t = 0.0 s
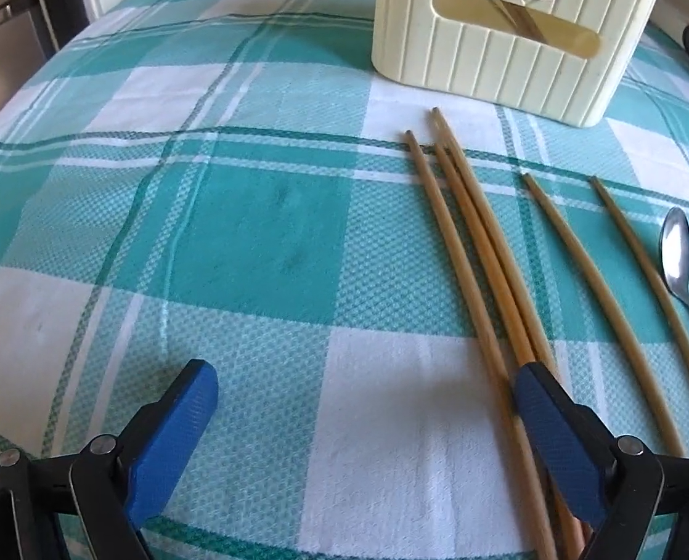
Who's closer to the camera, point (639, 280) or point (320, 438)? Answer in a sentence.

Weighing point (639, 280) against point (320, 438) for camera distance, the nearer is point (320, 438).

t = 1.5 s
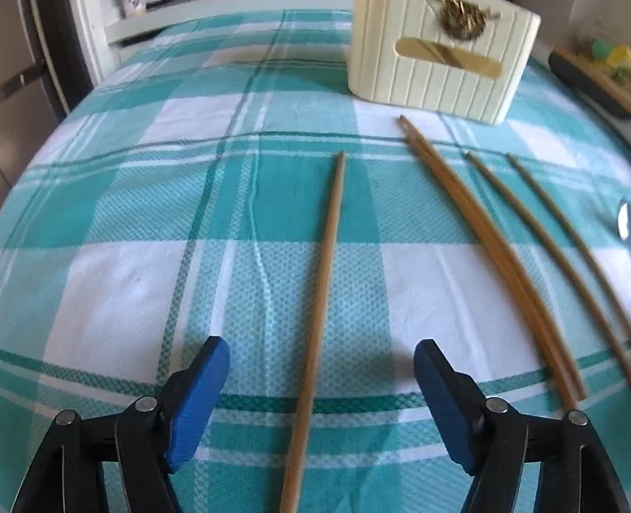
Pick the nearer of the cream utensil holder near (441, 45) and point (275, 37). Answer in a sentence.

Checking the cream utensil holder near (441, 45) against point (275, 37), the one with less depth is the cream utensil holder near (441, 45).

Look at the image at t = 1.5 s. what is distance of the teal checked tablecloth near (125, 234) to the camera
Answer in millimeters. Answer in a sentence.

The teal checked tablecloth near (125, 234) lies at roughly 153 mm from the camera.

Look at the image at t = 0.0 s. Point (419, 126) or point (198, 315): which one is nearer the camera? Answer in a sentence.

In the depth comparison of point (419, 126) and point (198, 315), the closer one is point (198, 315).

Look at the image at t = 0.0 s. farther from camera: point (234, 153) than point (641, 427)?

Yes

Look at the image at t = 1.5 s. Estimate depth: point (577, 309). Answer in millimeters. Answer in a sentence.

From where the picture was taken, point (577, 309) is about 131 mm away.

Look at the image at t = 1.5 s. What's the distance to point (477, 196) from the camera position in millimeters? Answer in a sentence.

Point (477, 196) appears at a camera distance of 178 mm.

